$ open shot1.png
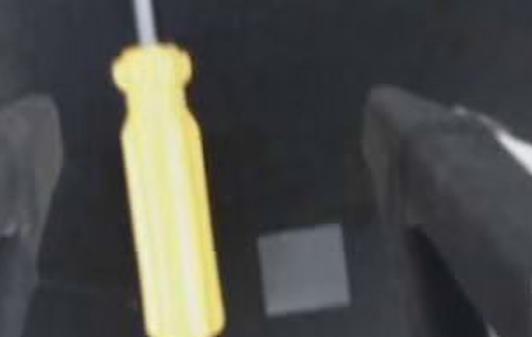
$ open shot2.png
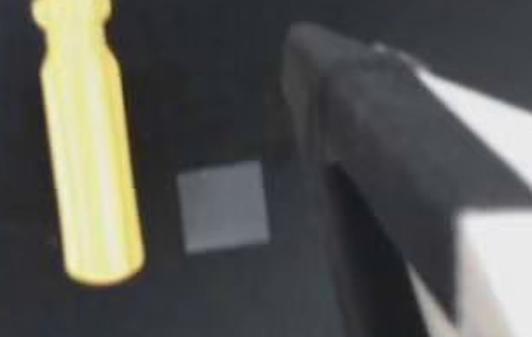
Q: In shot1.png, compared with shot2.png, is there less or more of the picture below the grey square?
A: less
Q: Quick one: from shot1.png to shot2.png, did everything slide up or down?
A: up
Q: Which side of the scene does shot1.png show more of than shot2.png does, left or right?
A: left
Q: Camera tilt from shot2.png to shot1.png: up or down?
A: up
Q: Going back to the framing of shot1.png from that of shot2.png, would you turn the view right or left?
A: left
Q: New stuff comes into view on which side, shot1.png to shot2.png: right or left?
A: right
